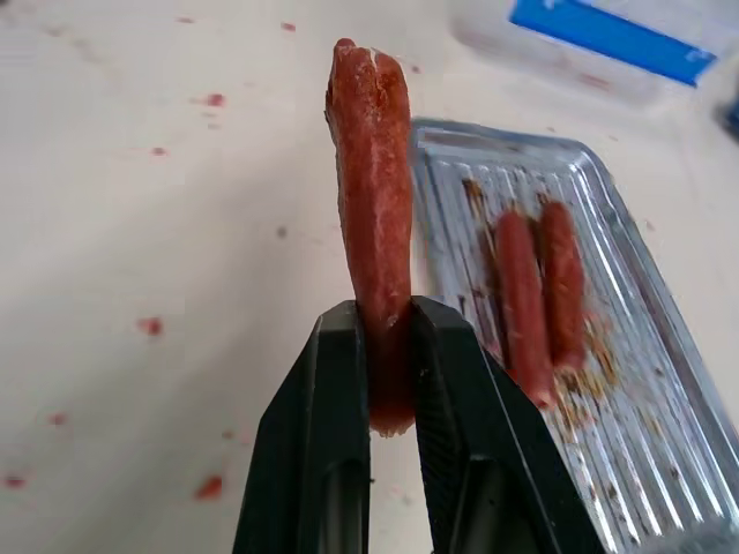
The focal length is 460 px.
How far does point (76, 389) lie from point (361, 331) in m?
0.124

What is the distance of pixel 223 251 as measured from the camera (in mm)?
191

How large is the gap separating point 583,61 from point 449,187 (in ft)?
0.529

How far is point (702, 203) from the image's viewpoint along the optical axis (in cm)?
33.1

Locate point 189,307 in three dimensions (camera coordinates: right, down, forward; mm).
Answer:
(-67, 12, 177)

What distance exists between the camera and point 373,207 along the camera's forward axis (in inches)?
3.56

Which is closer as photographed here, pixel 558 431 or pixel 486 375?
pixel 486 375

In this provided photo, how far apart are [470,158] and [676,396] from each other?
6.56 inches

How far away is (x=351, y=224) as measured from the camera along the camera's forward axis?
0.304 feet

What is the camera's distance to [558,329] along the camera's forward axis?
0.209m

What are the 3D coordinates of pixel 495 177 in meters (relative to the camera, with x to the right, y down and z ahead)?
(0.076, -0.057, 0.257)

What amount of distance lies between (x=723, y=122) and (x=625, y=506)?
36.9cm

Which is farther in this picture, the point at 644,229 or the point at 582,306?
the point at 644,229

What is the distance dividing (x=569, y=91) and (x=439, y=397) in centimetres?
33.6

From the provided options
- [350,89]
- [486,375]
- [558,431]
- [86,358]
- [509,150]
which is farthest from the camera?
[509,150]

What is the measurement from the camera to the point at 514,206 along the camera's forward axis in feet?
0.826

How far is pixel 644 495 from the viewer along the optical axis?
20.2cm

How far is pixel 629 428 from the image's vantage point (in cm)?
21.7

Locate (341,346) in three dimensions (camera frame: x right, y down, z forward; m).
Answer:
(-0.003, 0.011, 0.074)

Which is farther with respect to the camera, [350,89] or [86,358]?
[86,358]

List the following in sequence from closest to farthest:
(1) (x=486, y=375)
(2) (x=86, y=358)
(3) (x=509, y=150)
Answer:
(1) (x=486, y=375) < (2) (x=86, y=358) < (3) (x=509, y=150)

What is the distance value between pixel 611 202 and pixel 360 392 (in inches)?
10.71

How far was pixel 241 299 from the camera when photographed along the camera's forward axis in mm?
185
